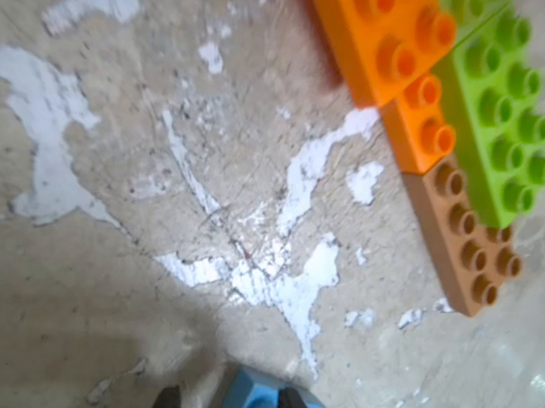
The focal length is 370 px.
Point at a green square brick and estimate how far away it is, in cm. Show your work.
Position in the image: (491, 89)
Endpoints: (476, 30), (522, 214)
Span in the image = √((522 − 476)² + (214 − 30)²) = 190 px
Physical span ≈ 6.2 cm
Distance from the camera = focal length × physical span ÷ span in the image = 370 × 6.2 ÷ 190 = 12.1 cm
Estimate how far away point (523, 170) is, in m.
0.134
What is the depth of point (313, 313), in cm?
12.6
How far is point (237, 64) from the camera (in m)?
0.103
